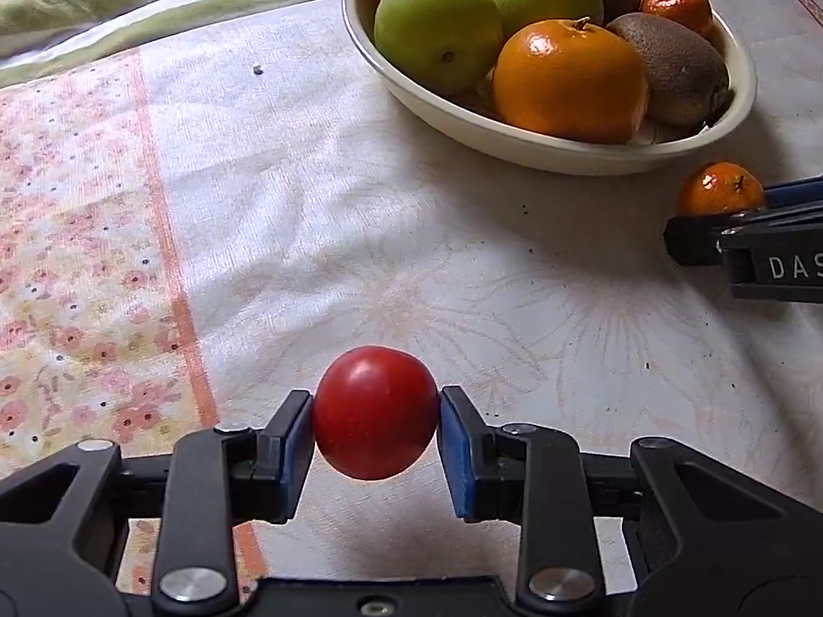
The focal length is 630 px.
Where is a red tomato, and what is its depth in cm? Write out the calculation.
Pixel: (375, 401)
Endpoints: (375, 346), (375, 479)
Apparent span = 479 - 346 = 133 px
True span ≈ 3.2 cm
Distance = focal length · true span / apparent span = 630 · 3.2 / 133 = 15.2 cm
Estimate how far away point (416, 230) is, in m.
0.236
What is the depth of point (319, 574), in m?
0.163
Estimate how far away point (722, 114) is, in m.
0.245
